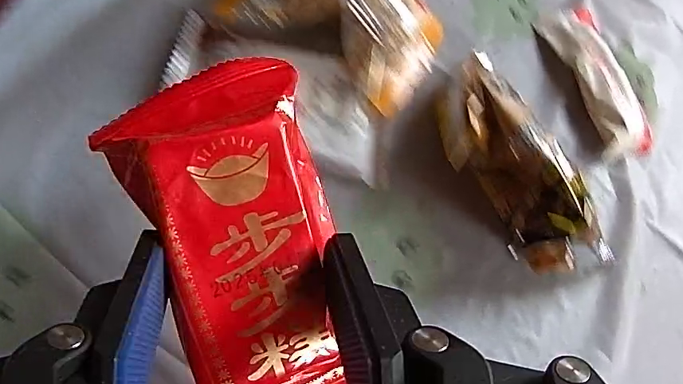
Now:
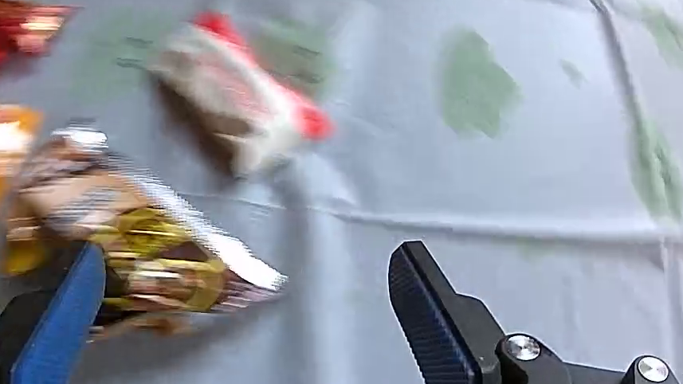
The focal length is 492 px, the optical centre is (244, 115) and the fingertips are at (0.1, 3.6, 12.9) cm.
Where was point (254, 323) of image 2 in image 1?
[586, 282]
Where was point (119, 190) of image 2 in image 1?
[540, 128]
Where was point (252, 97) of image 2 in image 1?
[624, 100]
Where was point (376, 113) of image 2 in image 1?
[671, 153]
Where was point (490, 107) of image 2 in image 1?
out of view
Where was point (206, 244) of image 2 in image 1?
[590, 203]
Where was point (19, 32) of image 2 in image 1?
out of view
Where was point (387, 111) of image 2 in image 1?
[677, 155]
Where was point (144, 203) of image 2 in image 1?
[555, 150]
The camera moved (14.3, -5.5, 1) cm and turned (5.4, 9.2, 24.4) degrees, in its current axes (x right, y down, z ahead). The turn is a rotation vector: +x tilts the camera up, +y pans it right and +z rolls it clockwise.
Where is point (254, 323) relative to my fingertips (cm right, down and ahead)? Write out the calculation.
In image 1: (586, 282)
Lens distortion: too large to triangulate
Estimated depth ≈ 18.1 cm
Right of the camera ≈ 0.4 cm
Down from the camera ≈ 8.2 cm
Offset = (right, down, depth) - fingertips = (0.4, 8.2, 18.1) - (0.1, 3.6, 12.9) = (0.3, 4.6, 5.2) cm
Between the fingers? no
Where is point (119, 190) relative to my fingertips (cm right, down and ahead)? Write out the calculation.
In image 1: (540, 128)
Lens distortion: too large to triangulate
Estimated depth ≈ 19.2 cm
Right of the camera ≈ -5.1 cm
Down from the camera ≈ 3.0 cm
Offset = (right, down, depth) - fingertips = (-5.1, 3.0, 19.2) - (0.1, 3.6, 12.9) = (-5.2, -0.6, 6.3) cm
Between the fingers? no
